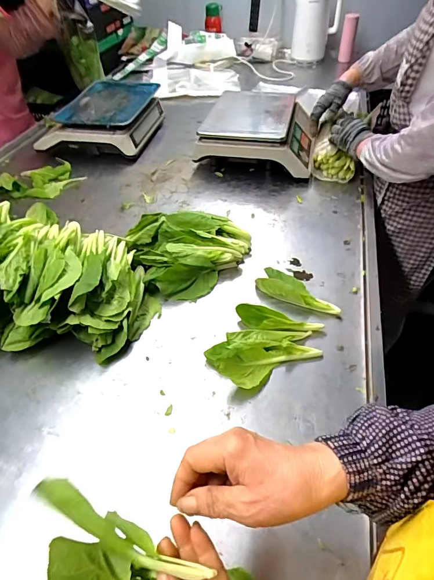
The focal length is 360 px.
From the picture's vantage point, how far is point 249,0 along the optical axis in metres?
2.125

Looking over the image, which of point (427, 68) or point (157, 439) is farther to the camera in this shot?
point (427, 68)

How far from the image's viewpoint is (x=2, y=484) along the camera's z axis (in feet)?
1.500

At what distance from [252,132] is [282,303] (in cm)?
48.6

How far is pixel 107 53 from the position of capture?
1949mm

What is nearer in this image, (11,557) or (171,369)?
(11,557)

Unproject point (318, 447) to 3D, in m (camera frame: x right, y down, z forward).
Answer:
(0.085, 0.131, 0.303)

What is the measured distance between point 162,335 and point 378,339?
0.344 metres

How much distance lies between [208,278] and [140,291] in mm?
128

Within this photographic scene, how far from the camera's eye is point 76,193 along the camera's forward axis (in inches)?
37.85

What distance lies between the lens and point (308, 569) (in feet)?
1.256

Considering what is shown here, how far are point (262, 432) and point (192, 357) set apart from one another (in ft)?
0.516

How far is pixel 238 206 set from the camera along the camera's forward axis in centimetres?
86.8

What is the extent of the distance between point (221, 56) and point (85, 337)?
169.8 centimetres

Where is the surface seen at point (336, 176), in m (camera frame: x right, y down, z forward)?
(0.308, -0.291, 0.933)

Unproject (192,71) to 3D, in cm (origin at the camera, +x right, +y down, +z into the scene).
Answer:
(-11.4, -100.4, 167.4)

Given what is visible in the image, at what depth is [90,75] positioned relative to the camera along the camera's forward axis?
1380 millimetres

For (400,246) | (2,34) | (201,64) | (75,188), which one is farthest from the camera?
(201,64)

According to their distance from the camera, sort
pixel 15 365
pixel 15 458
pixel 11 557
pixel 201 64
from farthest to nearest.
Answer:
pixel 201 64 > pixel 15 365 > pixel 15 458 > pixel 11 557

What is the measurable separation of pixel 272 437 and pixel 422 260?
60.6 cm

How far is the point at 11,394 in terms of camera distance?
54.4cm

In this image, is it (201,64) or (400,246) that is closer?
(400,246)

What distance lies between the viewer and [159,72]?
5.707ft
